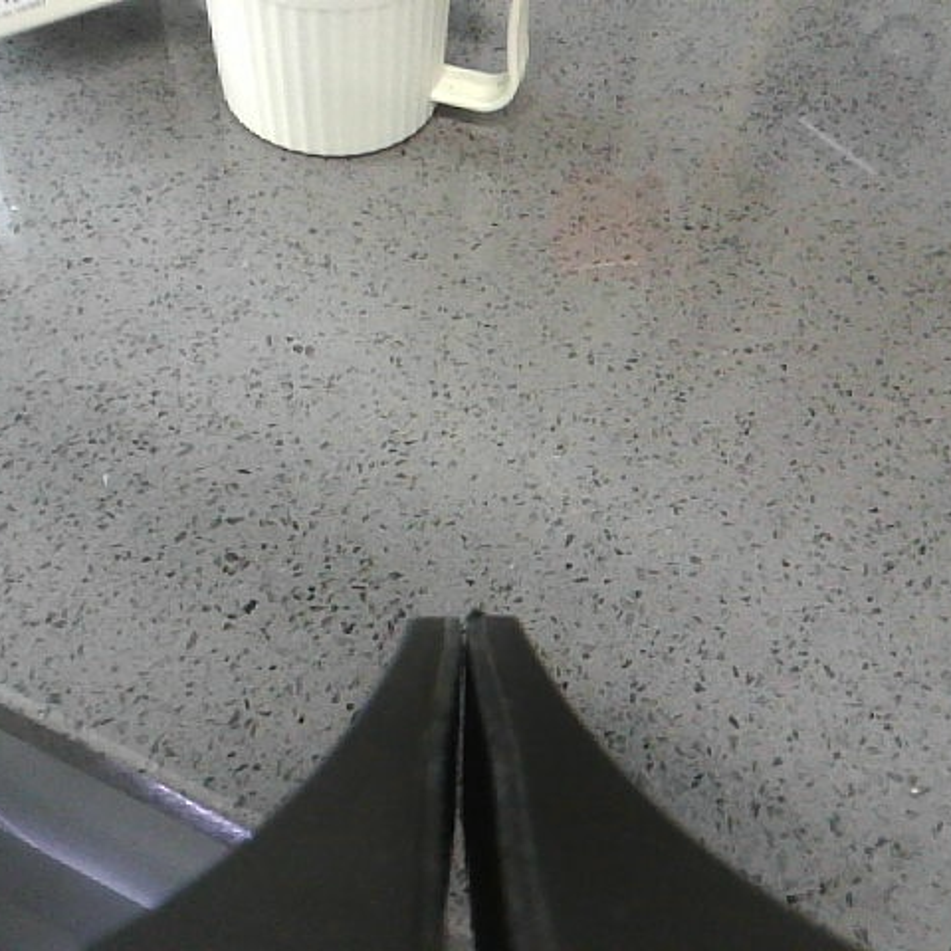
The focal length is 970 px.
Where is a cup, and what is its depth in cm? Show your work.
Pixel: (327, 78)
Opposite edges: (220, 78), (520, 78)
Size in the image = 520 − 220 = 300 px
Actual size ≈ 9.7 cm
Depth = focal length × actual size / size in the image = 970 × 9.7 / 300 = 31.4 cm
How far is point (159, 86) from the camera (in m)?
0.335
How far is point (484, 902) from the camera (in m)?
0.084
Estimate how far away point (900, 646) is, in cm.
23.9
